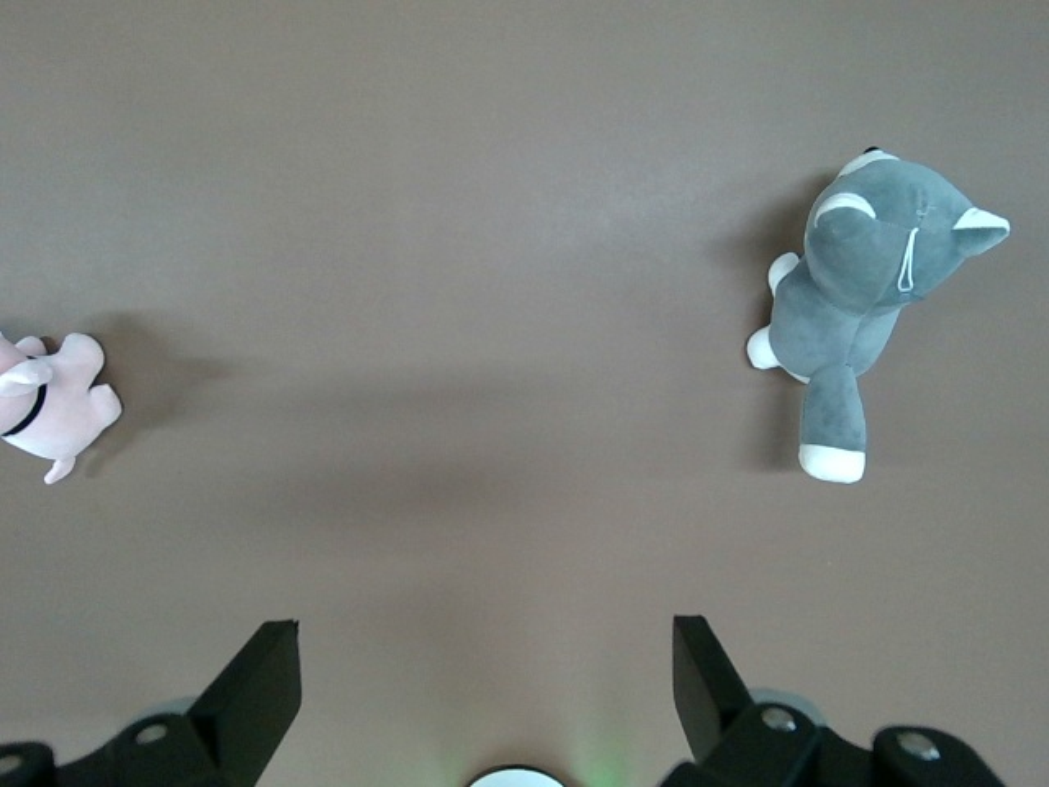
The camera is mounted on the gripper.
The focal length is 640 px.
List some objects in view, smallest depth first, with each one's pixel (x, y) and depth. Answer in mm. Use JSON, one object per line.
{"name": "gray plush toy", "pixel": [887, 232], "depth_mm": 456}
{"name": "pink plush toy", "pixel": [49, 405], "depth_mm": 570}

